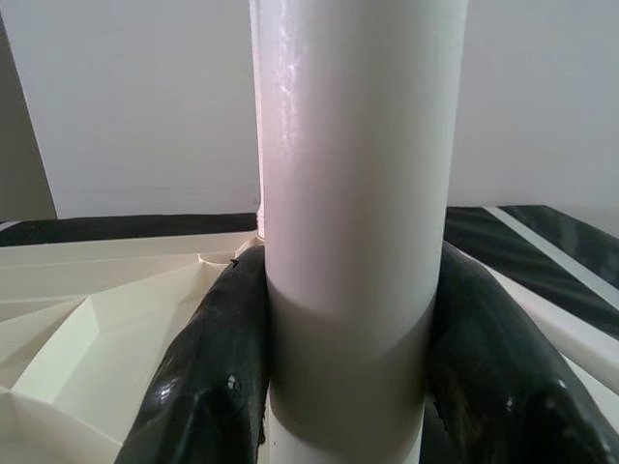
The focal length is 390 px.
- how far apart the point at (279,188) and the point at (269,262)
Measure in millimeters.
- The real-world distance between the point at (279,188) and the point at (269,262) is approximately 15 millimeters.
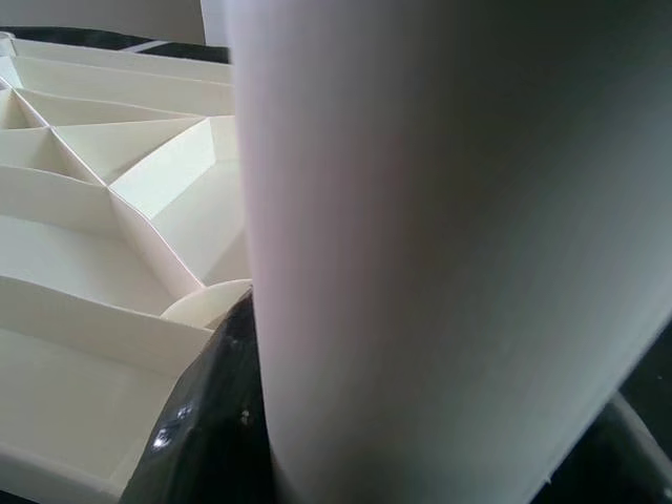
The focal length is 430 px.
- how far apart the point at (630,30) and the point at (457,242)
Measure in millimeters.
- The real-world distance between the point at (630,30) and the point at (457,242) is approximately 25 millimeters.
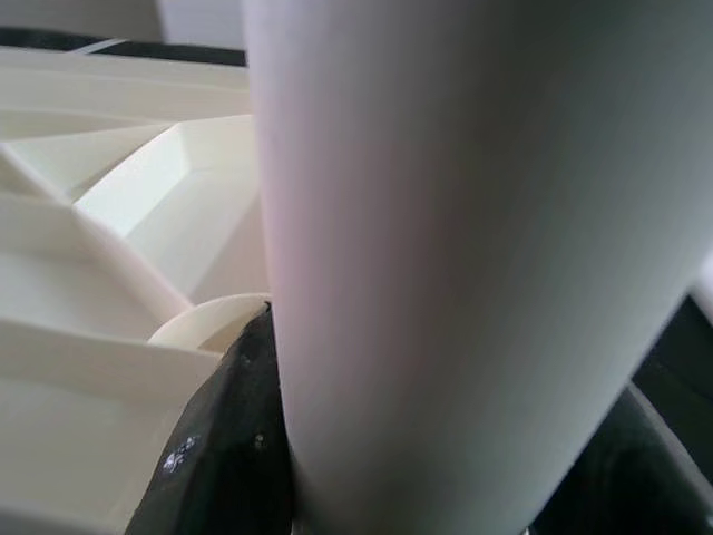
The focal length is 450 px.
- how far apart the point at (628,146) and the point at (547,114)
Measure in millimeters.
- The real-world distance between the point at (628,146) and the point at (547,114) is approximately 9 millimeters.
